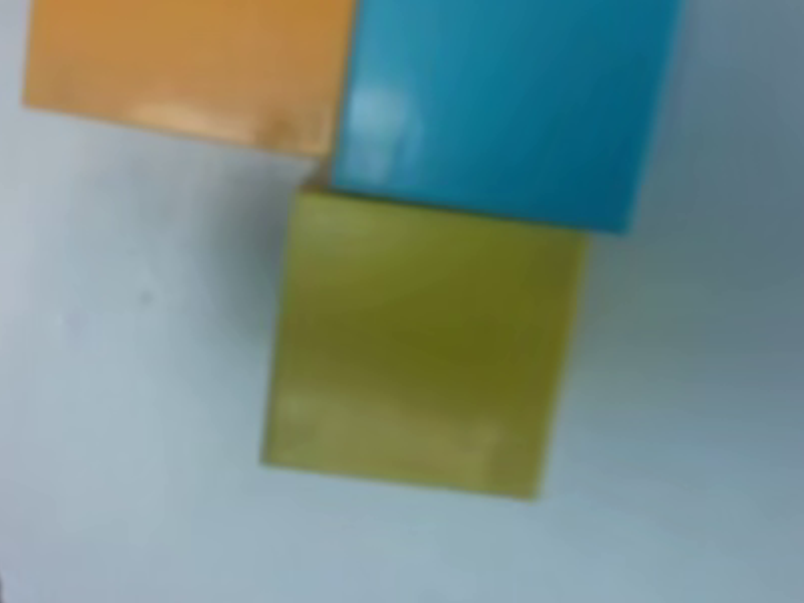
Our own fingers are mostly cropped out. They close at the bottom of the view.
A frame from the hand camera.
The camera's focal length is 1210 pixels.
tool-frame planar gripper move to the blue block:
0.5 cm to the right, 4.8 cm up
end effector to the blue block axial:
5.6 cm
